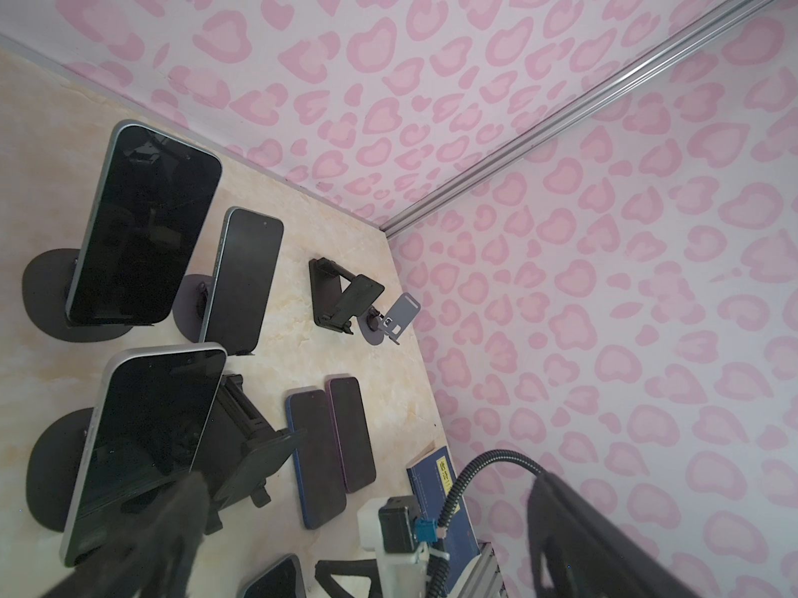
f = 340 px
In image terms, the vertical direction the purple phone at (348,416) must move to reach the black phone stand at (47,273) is up.
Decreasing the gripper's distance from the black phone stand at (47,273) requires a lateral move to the left.
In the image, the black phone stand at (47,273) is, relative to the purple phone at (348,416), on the left.
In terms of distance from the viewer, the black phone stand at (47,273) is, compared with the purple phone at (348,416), closer.
